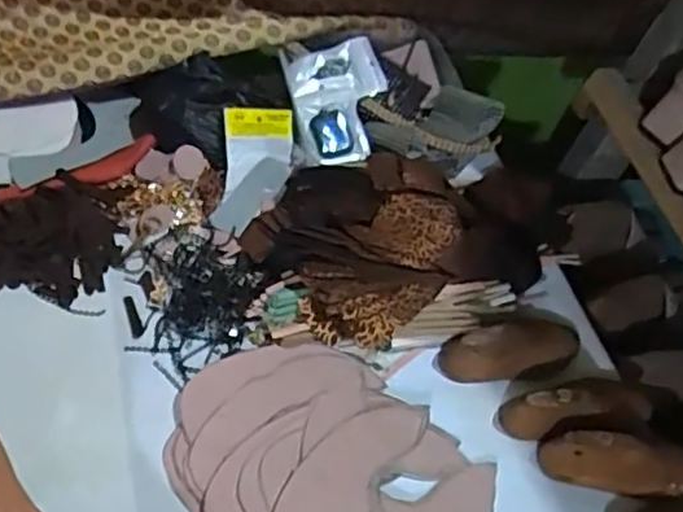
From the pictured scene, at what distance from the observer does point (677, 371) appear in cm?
82.1

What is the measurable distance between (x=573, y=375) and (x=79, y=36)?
62.9cm

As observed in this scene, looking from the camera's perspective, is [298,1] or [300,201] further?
[298,1]

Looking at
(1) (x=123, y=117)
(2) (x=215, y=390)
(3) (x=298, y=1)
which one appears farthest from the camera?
(3) (x=298, y=1)

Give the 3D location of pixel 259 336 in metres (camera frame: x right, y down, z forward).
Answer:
(-0.080, 0.075, 0.689)

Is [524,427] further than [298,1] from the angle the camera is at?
No

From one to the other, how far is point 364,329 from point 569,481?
0.706ft

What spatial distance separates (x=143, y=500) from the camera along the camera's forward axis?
57.6 centimetres

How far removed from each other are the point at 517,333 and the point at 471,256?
8.2 centimetres

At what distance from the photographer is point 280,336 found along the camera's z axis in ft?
2.23

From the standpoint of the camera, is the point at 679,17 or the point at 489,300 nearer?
the point at 489,300

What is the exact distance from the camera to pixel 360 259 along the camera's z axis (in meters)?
0.68

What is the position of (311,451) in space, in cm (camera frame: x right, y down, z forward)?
(-2.9, 16.5, 62.7)

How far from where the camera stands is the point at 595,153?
3.209ft

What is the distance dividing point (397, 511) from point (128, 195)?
39.1 cm

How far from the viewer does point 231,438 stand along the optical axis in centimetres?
61.6

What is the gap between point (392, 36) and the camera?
2.946 feet

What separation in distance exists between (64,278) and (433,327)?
0.35 m

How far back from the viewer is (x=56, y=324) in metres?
0.65

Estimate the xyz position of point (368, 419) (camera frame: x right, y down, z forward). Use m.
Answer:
(0.020, 0.142, 0.655)

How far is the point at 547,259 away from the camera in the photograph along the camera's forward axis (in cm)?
79.7

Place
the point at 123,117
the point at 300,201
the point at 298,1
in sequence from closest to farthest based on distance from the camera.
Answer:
the point at 300,201, the point at 123,117, the point at 298,1

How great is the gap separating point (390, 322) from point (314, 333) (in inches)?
2.72
